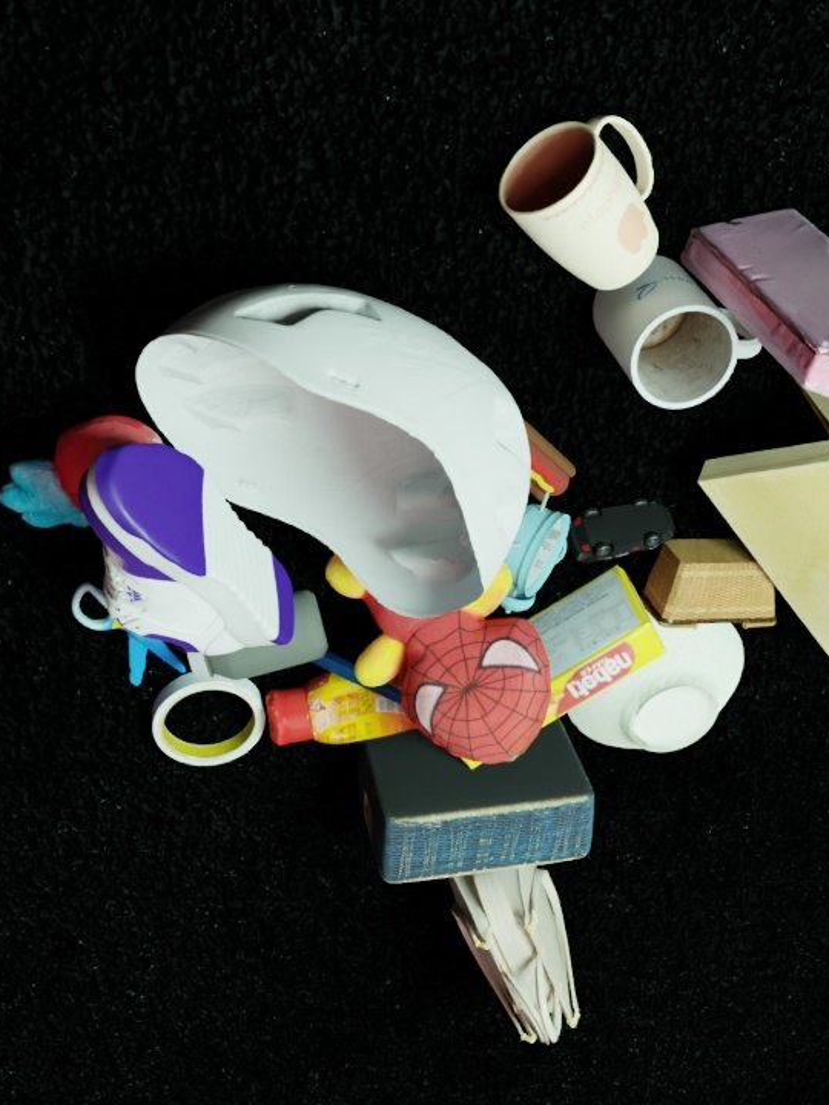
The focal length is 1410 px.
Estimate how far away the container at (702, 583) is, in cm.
124.5
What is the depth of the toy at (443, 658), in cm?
112.6
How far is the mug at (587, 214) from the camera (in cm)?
101.0
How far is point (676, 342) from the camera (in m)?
1.031
